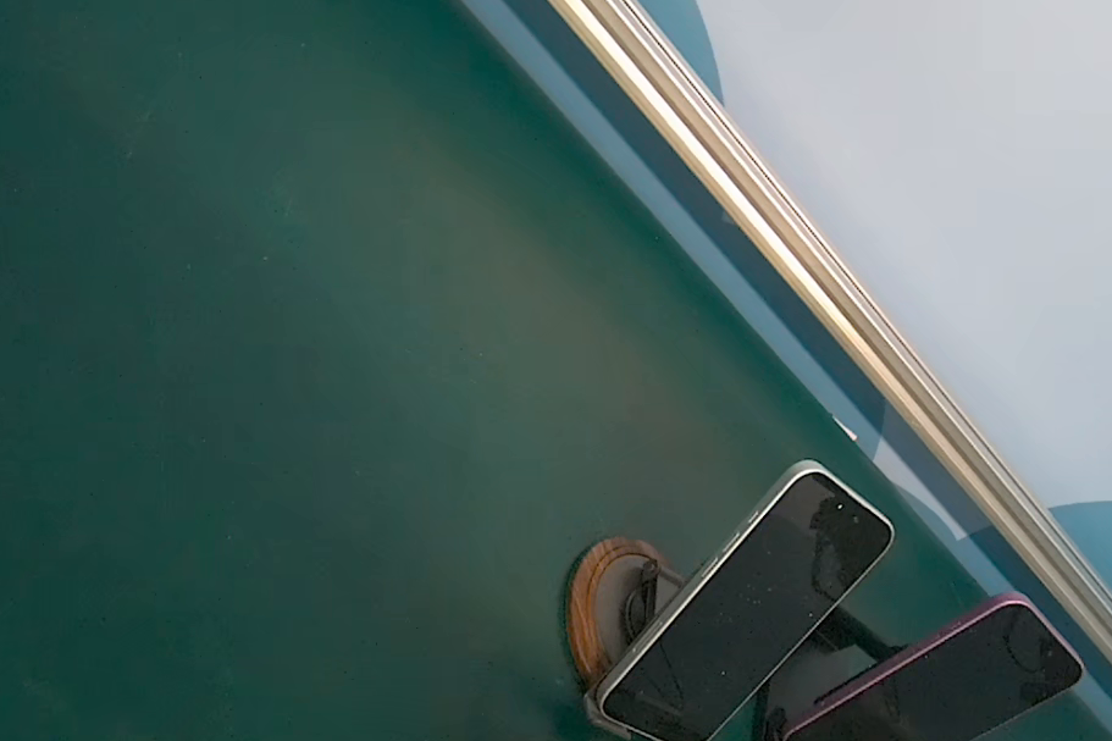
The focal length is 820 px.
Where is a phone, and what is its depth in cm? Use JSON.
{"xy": [815, 534], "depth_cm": 35.0}
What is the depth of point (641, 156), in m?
0.548
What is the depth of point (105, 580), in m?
0.268
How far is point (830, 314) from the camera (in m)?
0.546
